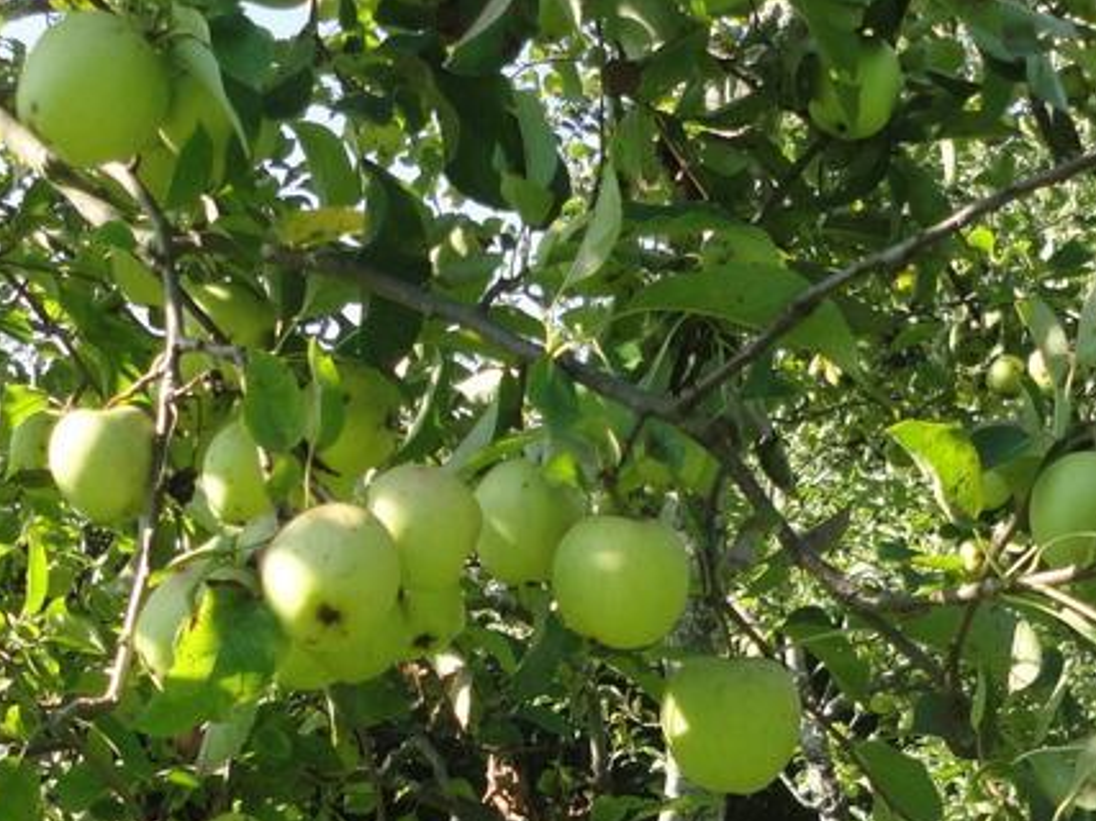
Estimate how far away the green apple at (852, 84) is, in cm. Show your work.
Edge pixels: (865, 44), (865, 139)
Real span ≈ 7.0 cm
Apparent span = 139 − 44 = 95 px
Focal length ≈ 1760 px
Distance = focal length × real span / apparent span = 1760 × 7.0 / 95 = 129.7 cm
